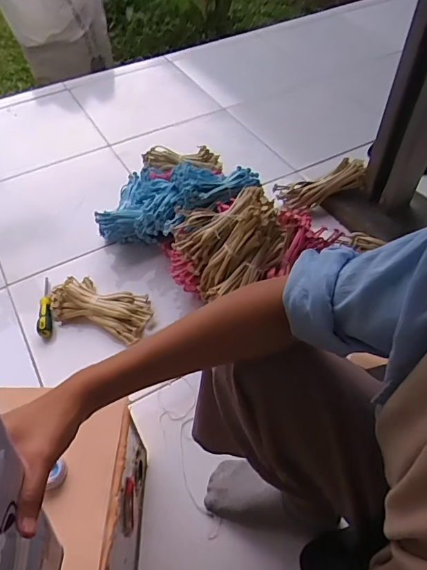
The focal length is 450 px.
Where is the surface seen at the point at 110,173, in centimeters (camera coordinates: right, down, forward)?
(-31.0, -33.4, 134.7)

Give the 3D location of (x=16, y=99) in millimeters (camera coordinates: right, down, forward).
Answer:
(-634, -596, 1450)

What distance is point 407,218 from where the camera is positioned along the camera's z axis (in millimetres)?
1037

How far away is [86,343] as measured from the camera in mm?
929

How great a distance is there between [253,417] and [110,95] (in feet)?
4.687

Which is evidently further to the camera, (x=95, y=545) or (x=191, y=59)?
(x=191, y=59)

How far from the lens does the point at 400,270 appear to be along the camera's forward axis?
0.303m

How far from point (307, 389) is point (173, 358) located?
13.4 centimetres

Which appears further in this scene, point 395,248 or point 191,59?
point 191,59

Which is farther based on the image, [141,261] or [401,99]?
[141,261]

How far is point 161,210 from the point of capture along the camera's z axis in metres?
0.927

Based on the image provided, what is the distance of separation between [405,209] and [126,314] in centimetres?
66.6

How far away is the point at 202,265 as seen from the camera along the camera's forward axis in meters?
0.846

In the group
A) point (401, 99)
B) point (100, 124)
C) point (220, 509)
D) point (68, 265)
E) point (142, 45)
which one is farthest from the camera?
point (142, 45)

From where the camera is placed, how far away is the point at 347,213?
3.444 ft

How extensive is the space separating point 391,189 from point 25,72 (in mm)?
1769

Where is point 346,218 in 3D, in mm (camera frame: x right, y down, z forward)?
(313, -157, 1057)

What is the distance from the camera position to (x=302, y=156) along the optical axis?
1661mm

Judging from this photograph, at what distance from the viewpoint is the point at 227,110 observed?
1372 mm

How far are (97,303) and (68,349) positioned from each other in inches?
4.46

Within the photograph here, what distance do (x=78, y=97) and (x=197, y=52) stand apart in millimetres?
457

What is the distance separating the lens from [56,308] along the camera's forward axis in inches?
35.39

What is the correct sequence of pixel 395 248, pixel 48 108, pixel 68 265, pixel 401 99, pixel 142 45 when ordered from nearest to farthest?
pixel 395 248 < pixel 401 99 < pixel 68 265 < pixel 48 108 < pixel 142 45
